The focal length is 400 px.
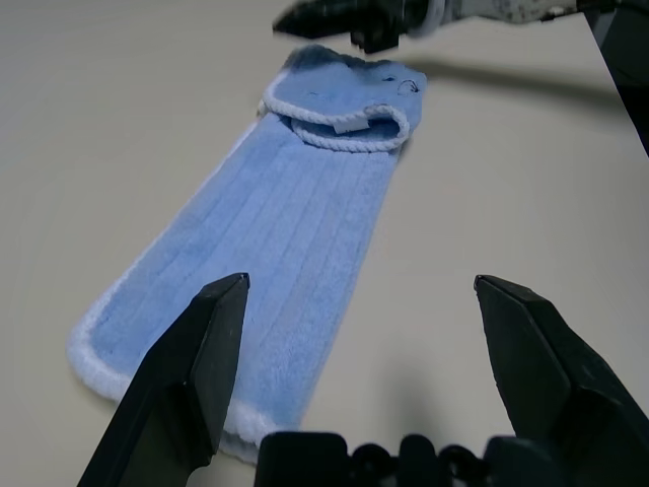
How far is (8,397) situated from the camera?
16.7 centimetres

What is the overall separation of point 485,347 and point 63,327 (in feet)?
0.65

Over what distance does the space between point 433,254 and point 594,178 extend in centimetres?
14.1

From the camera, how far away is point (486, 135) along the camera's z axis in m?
0.30

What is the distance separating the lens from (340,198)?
23.8cm

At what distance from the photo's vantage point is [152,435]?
7.0 centimetres

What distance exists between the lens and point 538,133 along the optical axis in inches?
11.99

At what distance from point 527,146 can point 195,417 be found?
0.30 m

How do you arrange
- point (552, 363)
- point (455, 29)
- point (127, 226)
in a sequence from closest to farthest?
point (552, 363) → point (127, 226) → point (455, 29)

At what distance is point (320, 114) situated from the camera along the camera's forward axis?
28.0 centimetres

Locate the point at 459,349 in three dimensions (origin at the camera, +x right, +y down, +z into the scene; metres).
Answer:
(0.061, 0.047, 0.182)

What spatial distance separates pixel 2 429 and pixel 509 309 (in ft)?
0.63

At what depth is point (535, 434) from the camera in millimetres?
82

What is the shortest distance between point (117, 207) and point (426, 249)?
0.19 m

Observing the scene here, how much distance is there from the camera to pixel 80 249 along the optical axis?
0.734ft

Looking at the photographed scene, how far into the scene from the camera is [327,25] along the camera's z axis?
294mm

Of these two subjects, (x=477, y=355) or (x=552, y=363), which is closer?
(x=552, y=363)

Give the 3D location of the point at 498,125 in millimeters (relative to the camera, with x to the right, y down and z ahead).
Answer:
(136, -95, 312)

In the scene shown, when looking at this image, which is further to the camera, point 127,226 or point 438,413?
point 127,226

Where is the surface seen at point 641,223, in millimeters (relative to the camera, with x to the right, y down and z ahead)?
(190, -14, 238)

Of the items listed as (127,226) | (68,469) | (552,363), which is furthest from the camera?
(127,226)

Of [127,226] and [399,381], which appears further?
[127,226]

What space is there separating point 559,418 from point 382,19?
28.8cm
